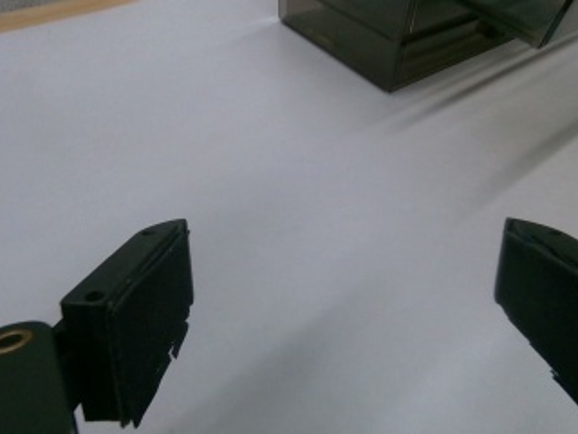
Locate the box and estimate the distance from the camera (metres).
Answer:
(423, 35), 0.242 metres

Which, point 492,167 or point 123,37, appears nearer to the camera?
point 492,167

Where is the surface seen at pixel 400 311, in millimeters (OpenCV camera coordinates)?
(47, 40, 163)

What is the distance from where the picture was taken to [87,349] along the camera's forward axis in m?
0.07

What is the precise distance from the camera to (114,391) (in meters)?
0.07

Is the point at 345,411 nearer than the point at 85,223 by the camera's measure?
Yes

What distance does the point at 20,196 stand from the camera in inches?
8.05

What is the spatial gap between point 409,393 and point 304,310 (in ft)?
0.17

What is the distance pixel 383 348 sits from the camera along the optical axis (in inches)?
6.02

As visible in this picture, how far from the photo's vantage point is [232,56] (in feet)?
0.97

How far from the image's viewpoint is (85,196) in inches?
8.05

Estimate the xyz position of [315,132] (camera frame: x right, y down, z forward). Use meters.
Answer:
(0.016, -0.051, 0.239)

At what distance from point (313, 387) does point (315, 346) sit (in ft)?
0.05

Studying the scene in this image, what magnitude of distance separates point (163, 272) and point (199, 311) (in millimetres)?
86

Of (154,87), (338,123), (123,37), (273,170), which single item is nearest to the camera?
(273,170)

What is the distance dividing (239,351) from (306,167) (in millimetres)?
108

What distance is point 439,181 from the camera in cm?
21.2

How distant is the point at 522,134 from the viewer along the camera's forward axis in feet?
0.79
